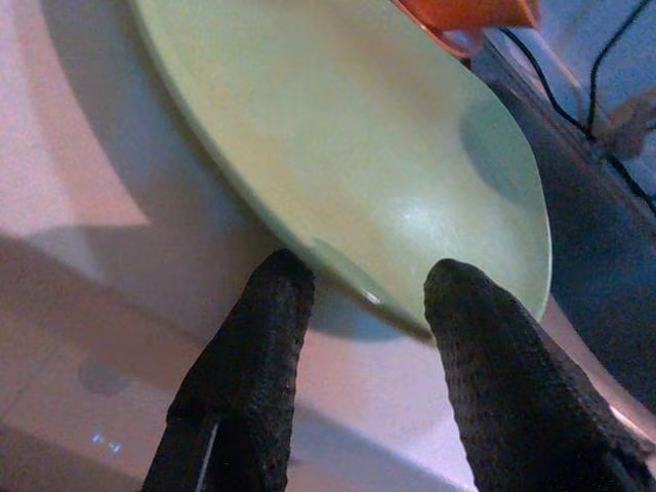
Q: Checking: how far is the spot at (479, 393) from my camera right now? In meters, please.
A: 0.070 m.
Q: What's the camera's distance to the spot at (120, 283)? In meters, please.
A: 0.083 m.
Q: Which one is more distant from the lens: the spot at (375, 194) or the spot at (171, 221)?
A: The spot at (375, 194).
